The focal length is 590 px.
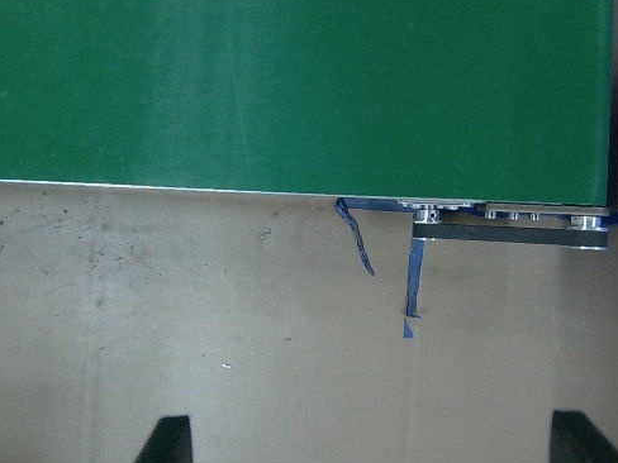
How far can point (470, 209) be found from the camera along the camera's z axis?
0.389 m

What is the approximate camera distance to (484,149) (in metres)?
0.376

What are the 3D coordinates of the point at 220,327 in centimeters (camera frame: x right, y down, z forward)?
(-6.9, 7.5, 46.6)

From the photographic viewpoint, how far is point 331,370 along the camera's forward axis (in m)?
0.460

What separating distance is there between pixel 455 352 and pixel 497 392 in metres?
0.044

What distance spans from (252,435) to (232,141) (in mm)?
234

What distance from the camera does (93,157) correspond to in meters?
0.392

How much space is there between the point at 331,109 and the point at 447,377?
8.85 inches

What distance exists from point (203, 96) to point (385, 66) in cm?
12.1

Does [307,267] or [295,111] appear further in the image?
[307,267]

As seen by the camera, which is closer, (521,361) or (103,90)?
(103,90)

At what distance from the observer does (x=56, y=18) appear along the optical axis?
394mm

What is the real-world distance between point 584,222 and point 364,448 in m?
0.236

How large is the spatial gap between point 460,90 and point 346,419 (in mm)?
261

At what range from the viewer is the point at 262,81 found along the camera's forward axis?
38.5cm

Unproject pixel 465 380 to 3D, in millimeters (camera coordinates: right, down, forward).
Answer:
(120, 114, 453)

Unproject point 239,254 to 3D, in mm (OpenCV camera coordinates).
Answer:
(-54, 18, 463)

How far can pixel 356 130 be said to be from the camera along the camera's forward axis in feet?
1.252

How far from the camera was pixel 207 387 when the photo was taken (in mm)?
468

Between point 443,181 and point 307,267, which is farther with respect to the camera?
point 307,267

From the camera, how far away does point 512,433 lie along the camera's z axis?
0.451 m
